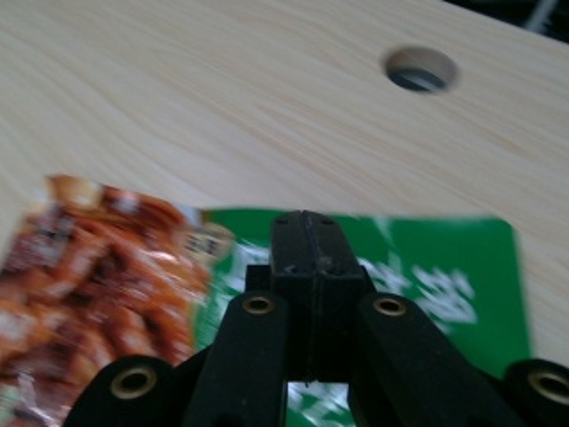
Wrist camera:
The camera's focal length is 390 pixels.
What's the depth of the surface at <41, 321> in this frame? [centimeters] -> 15.7
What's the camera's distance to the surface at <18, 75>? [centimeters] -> 25.8
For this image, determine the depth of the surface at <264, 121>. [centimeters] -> 23.5
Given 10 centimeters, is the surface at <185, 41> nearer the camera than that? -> no
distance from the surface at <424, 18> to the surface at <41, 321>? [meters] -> 0.314
